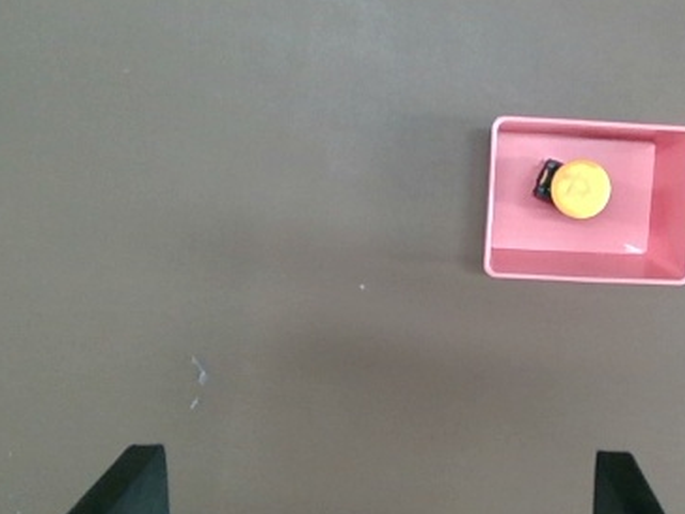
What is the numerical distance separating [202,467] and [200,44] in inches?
12.94

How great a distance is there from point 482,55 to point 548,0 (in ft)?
0.213

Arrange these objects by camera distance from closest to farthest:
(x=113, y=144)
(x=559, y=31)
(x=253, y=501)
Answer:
(x=559, y=31)
(x=113, y=144)
(x=253, y=501)

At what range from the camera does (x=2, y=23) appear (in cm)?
55.7

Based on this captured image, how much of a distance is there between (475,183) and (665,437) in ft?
0.852

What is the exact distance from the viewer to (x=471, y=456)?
23.13 inches

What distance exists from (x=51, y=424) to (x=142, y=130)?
9.47 inches

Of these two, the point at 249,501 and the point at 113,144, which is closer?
the point at 113,144

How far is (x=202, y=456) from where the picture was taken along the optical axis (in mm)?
603

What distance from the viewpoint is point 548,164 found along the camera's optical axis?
1.656 ft

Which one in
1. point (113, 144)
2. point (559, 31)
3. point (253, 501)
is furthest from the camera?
point (253, 501)

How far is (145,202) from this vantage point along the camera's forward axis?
57.2cm

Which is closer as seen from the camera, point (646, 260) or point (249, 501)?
point (646, 260)

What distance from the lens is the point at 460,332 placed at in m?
0.571

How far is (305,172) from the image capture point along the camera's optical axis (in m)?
0.559

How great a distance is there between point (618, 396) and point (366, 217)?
248 mm

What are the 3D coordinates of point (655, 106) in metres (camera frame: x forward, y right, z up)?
(0.531, 0.242, 0.116)

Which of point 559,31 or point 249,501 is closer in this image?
point 559,31

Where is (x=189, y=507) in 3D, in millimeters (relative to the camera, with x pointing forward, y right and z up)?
(610, -119, -197)

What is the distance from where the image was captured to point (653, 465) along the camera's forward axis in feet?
1.896

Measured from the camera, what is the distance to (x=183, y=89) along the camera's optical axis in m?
0.556

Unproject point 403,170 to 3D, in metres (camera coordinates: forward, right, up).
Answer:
(0.554, 0.048, 0.067)

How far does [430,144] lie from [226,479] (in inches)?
12.17
